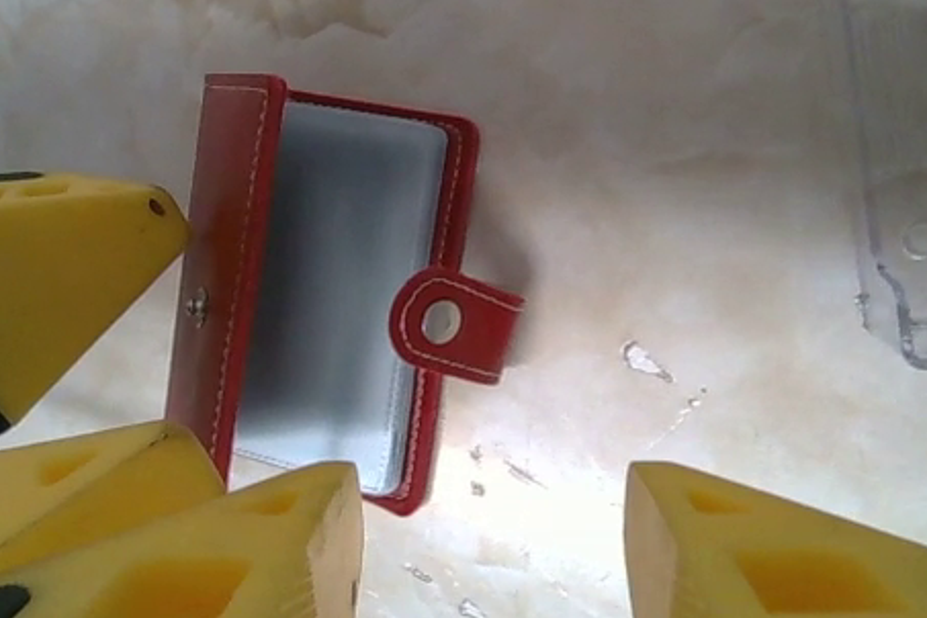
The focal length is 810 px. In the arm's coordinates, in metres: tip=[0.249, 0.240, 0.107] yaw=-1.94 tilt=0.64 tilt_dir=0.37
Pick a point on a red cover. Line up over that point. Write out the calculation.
Red cover: at (244, 105)
Spot straight below the gripper: (684, 355)
Error right in the image ≈ -0.078 m
Error up in the image ≈ 0.055 m
Image right, in the arm's axes = (cos(yaw), sin(yaw)) = (cos(-1.94), sin(-1.94)) = (-0.361, -0.933)
Image up, in the arm's axes = (-sin(yaw), cos(yaw)) = (0.933, -0.361)
Move = error right * image right + error up * image up = -0.078 * (-0.361, -0.933) + 0.055 * (0.933, -0.361) = (0.079, 0.053) m
Target = tip + move = (0.249, 0.240) + (0.079, 0.053) = (0.328, 0.293) m
Distance to move = sqrt(0.079^2 + 0.053^2) = 0.095 m
Lined up before moving (within 0.02 m)? 0.095 >= 0.02, so no
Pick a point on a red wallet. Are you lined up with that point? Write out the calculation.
Red wallet: at (330, 310)
Spot straight below the gripper: (684, 355)
Error right in the image ≈ -0.092 m
Error up in the image ≈ 0.006 m
Image right, in the arm's axes = (cos(yaw), sin(yaw)) = (cos(-1.94), sin(-1.94)) = (-0.361, -0.933)
Image up, in the arm's axes = (-sin(yaw), cos(yaw)) = (0.933, -0.361)
Move = error right * image right + error up * image up = -0.092 * (-0.361, -0.933) + 0.006 * (0.933, -0.361) = (0.039, 0.084) m
Target = tip + move = (0.249, 0.240) + (0.039, 0.084) = (0.288, 0.324) m
Distance to move = sqrt(0.039^2 + 0.084^2) = 0.093 m
Lined up (within 0.02 m)? 0.093 >= 0.02, so no
